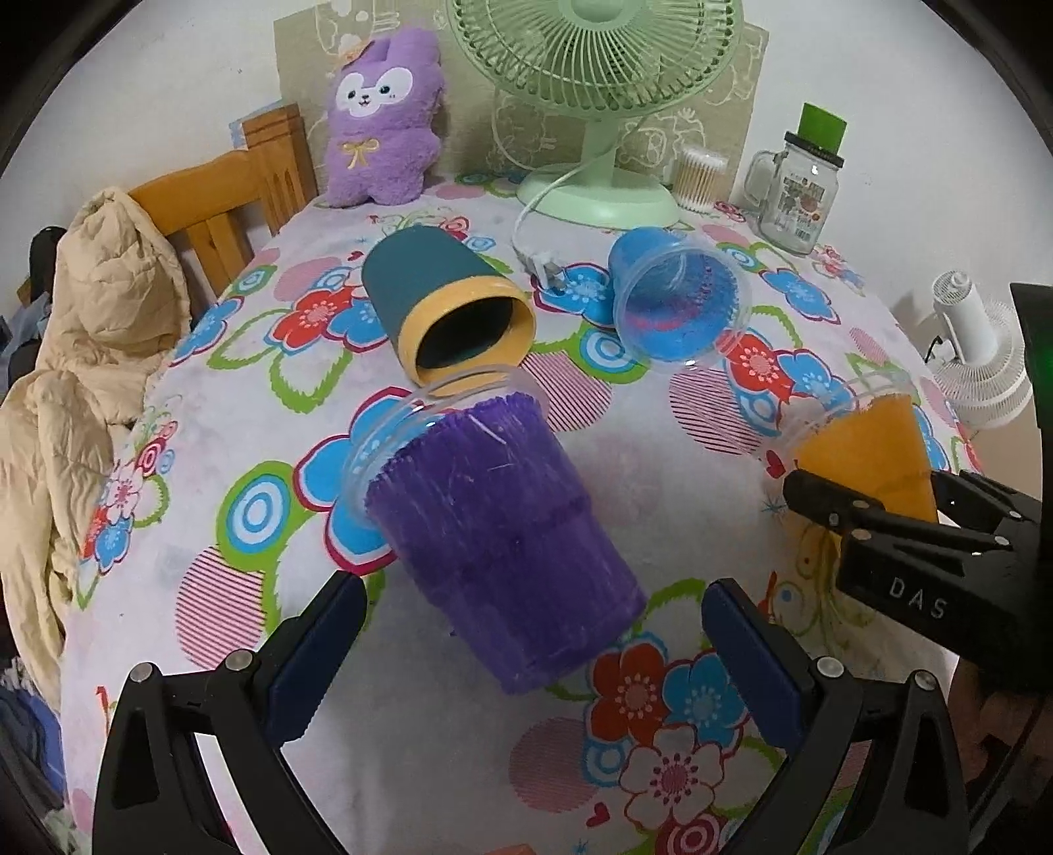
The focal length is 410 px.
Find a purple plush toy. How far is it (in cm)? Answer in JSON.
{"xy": [382, 149], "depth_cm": 29.9}
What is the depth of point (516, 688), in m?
0.098
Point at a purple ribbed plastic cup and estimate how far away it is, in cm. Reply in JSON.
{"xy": [484, 506], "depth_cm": 9.8}
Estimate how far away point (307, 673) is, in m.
0.072
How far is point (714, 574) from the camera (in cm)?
15.2
